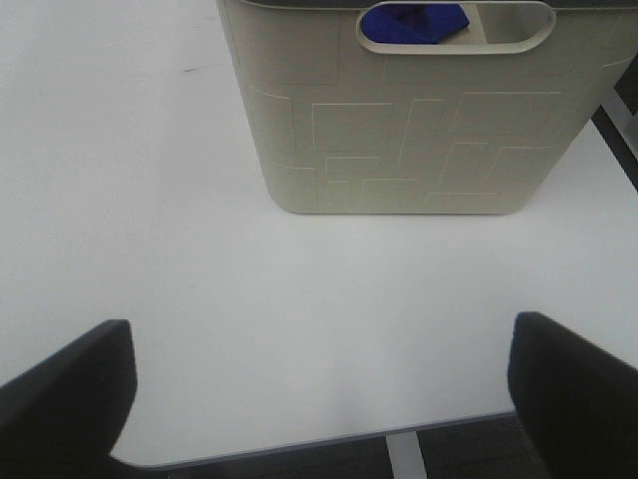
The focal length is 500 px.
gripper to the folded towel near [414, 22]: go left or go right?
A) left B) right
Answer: B
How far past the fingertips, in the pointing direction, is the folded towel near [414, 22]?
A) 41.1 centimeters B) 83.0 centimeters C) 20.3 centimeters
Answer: A
